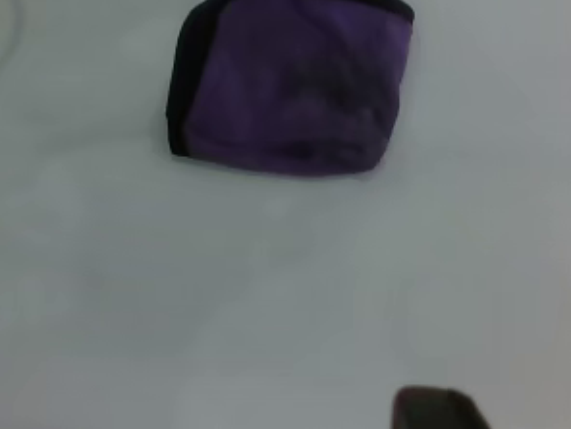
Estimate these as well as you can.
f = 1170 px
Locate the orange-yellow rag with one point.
not found
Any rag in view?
yes
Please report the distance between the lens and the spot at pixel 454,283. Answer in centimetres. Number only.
52.8
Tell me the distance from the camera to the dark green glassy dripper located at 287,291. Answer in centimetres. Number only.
can't see any dark green glassy dripper
